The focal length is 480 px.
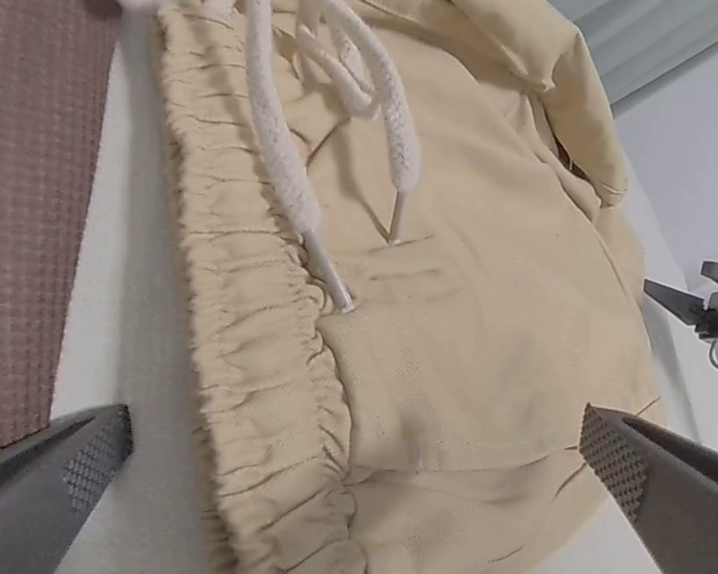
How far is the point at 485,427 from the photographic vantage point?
0.475 feet

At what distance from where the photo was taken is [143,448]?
0.088 meters

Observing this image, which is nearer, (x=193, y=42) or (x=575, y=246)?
(x=193, y=42)

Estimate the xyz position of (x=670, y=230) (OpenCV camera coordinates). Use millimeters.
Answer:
(1385, -198, 1921)

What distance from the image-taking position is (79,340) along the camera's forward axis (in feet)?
0.275

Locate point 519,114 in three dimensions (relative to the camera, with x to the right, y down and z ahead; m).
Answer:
(0.094, -0.097, 0.258)

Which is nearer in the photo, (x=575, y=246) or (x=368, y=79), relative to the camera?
(x=368, y=79)

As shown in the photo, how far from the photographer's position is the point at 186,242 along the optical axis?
95mm

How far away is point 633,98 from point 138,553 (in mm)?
2433

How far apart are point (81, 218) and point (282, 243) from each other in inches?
1.73

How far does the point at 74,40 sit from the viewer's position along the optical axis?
83mm

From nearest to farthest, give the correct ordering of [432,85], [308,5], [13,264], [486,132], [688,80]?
[13,264] → [308,5] → [432,85] → [486,132] → [688,80]

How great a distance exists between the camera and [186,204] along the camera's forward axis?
9.7cm

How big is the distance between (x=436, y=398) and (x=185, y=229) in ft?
0.257

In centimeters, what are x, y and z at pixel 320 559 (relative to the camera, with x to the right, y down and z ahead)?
(-0.7, 5.5, 9.3)

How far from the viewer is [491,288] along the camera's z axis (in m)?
0.198

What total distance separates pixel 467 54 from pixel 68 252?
0.638 ft

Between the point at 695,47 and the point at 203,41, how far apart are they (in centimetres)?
228.4

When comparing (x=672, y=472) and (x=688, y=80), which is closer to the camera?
(x=672, y=472)

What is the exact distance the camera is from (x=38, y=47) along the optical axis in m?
0.073

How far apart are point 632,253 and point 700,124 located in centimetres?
195.7

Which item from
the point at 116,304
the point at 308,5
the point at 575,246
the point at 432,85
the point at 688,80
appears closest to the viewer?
the point at 116,304

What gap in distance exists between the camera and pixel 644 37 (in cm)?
153.1
